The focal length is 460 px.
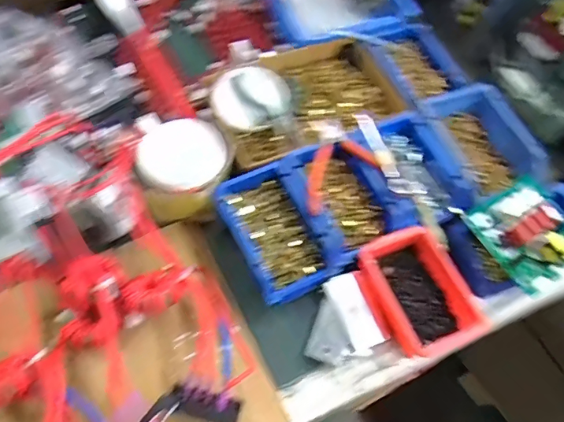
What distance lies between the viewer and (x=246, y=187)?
609 millimetres

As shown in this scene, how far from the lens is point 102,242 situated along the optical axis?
568 millimetres

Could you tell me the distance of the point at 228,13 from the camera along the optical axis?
0.809 meters

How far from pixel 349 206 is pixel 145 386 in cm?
33.4

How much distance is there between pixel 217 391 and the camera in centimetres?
49.7

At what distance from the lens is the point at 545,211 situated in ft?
1.823

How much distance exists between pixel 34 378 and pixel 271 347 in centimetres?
25.6

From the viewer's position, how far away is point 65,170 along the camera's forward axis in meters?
0.546

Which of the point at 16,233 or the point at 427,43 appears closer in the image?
the point at 16,233

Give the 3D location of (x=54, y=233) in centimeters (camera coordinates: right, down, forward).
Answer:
(-26.0, 2.6, 52.2)

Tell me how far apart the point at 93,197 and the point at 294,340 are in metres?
0.295

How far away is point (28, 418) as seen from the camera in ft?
1.651

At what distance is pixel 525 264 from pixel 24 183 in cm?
59.6

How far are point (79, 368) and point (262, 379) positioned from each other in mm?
206

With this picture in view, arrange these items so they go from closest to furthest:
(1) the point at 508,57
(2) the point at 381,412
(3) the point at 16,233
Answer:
(3) the point at 16,233 < (1) the point at 508,57 < (2) the point at 381,412

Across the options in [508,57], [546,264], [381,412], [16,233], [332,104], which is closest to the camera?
[16,233]

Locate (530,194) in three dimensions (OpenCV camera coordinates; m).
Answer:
(0.305, -0.021, 0.561)

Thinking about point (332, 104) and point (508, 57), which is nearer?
point (332, 104)

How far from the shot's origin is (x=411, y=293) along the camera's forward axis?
59.4cm

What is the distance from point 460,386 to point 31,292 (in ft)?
3.811

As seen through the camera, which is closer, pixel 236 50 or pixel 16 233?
pixel 16 233

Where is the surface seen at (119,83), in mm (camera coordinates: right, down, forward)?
(-246, -194, 690)

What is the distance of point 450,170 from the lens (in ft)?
2.041
